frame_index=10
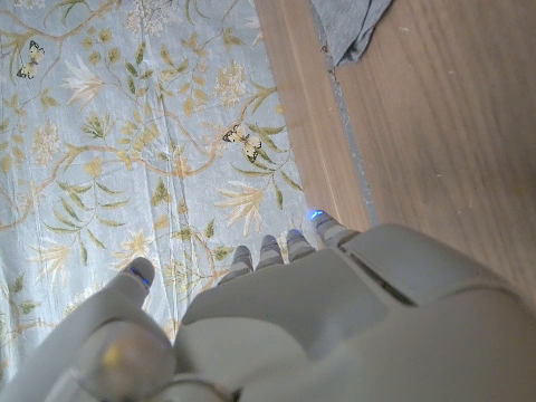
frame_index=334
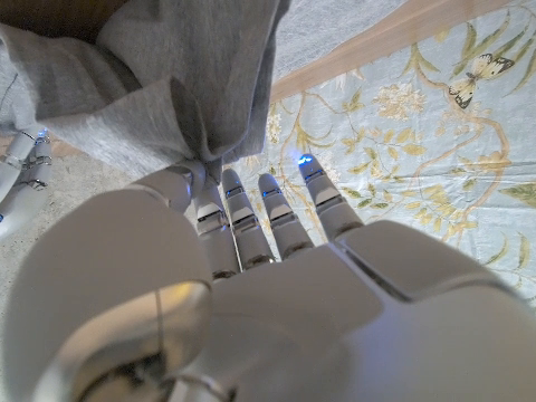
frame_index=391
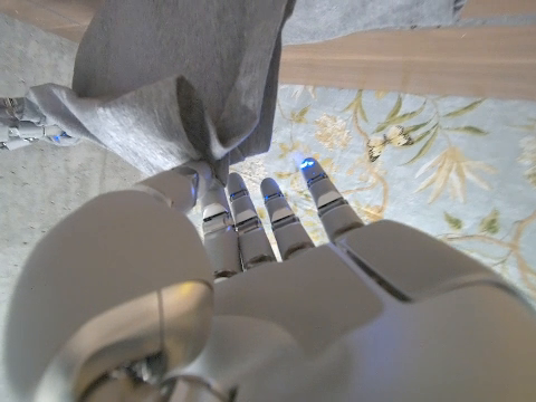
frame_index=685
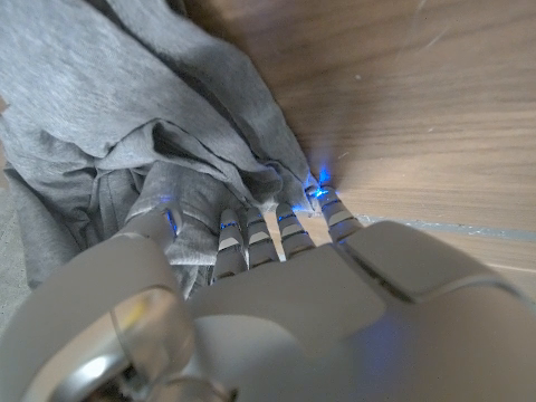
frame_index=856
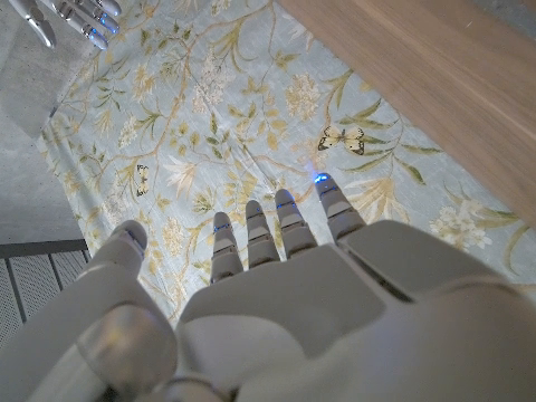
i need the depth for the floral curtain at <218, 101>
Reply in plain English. Its depth is about 23.6 inches.
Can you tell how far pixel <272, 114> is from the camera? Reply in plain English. Around 21.7 inches.
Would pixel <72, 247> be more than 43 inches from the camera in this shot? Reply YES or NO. YES
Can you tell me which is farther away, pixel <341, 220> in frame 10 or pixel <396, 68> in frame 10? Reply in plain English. Farther: pixel <341, 220> in frame 10
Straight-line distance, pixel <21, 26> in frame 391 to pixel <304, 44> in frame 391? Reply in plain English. About 28.8 inches apart.
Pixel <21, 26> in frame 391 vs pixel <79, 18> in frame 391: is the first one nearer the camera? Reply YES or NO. NO
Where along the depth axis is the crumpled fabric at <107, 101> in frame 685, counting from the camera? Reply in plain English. 4.3 inches, roughly.
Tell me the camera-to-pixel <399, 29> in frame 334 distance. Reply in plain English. It's about 16.9 inches away.
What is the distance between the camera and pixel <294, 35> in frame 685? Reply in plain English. About 3.6 inches from the camera.
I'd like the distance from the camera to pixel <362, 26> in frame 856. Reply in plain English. Roughly 14.7 inches from the viewpoint.
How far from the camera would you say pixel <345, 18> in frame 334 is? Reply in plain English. Maybe 11.8 inches.
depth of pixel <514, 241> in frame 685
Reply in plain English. I'd say 8.5 inches.
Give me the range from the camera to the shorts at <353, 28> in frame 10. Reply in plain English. Somewhere near 7.8 inches.
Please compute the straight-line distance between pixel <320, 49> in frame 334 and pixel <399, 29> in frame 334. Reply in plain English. Approximately 6.1 inches.
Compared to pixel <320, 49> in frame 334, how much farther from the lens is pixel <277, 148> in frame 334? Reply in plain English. Something like 16.4 inches.
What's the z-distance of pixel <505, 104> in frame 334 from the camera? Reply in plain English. Around 19.3 inches.
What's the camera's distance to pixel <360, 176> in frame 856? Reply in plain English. 19.1 inches.
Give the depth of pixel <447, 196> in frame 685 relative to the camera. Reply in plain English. About 7.0 inches from the camera.
